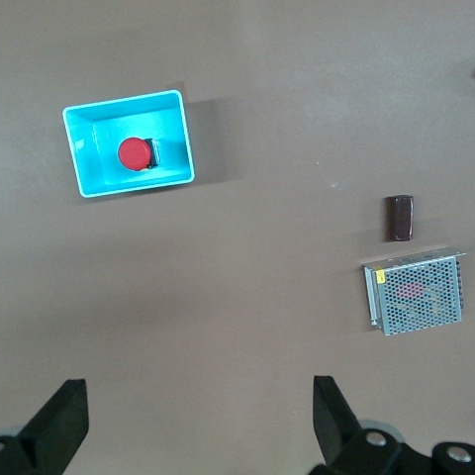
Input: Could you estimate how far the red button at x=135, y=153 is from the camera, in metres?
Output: That's 0.450m.
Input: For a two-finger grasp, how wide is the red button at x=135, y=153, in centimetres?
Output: Something like 3.9cm.
